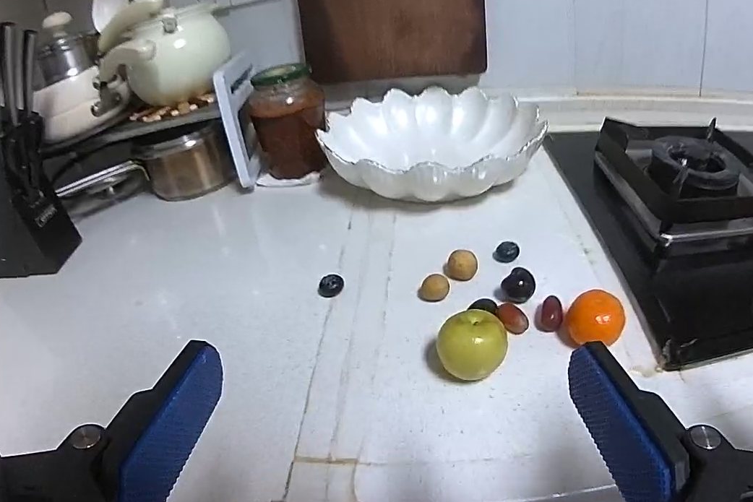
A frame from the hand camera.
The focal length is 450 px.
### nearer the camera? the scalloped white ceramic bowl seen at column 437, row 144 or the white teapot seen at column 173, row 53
The white teapot.

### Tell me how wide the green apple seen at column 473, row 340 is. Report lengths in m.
0.046 m.

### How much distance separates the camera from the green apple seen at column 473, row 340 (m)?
0.271 m.

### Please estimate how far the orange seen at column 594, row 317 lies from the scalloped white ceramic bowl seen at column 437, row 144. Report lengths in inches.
15.3 in.

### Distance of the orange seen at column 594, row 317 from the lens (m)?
0.285 m.

